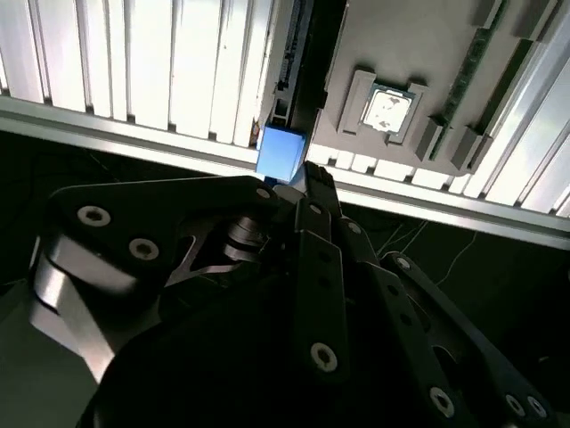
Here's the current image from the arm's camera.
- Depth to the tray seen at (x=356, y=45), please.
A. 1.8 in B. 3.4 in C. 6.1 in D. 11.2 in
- D
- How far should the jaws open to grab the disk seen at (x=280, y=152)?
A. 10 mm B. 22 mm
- B
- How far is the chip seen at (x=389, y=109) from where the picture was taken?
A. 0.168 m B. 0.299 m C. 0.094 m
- B
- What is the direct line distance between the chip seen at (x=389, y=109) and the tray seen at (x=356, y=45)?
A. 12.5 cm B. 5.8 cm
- B
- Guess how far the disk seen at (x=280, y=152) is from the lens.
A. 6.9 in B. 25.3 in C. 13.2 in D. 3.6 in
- A
